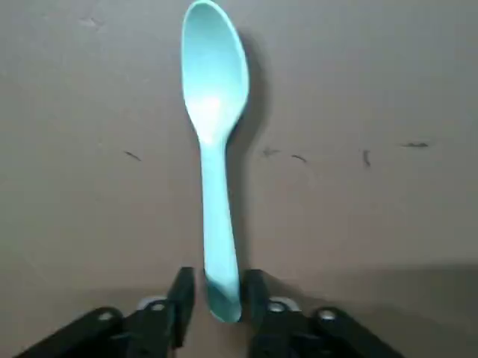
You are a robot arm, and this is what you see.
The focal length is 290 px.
Lining my fingers up with the pale green small spoon at x=215, y=148 takes a sideways move of 0.2 cm to the left.
To face the pale green small spoon at x=215, y=148 head-on, the arm should shift in its camera frame up.
